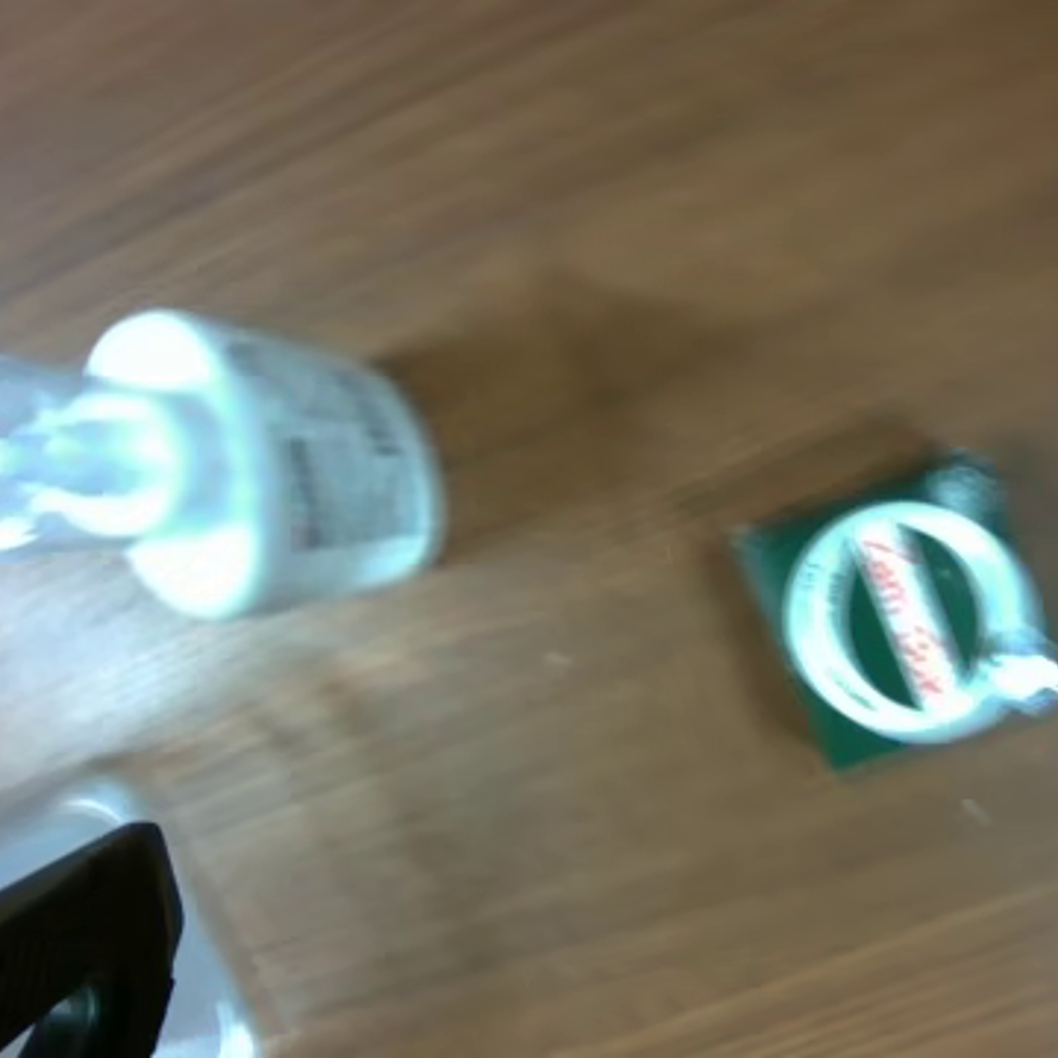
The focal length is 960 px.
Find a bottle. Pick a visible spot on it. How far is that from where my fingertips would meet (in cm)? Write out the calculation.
Where the fingertips would meet: pixel (656, 876), depth ~ 9.5 cm
Bottle: pixel (227, 456), depth ~ 17.3 cm
Forward = object depth - fingertip depth = 17.3 - 9.5 = 7.8 cm
Right of the fingertips ~ -7.8 cm
Down from the fingertips ~ -4.7 cm
Straight-line distance = sqrt(forward**2 + right**2 + down**2) = sqrt(7.8**2 + (-7.8)**2 + (-4.7)**2) = 12.0 cm
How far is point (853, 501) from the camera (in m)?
0.229
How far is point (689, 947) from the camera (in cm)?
26.5
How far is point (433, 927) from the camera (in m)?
0.274
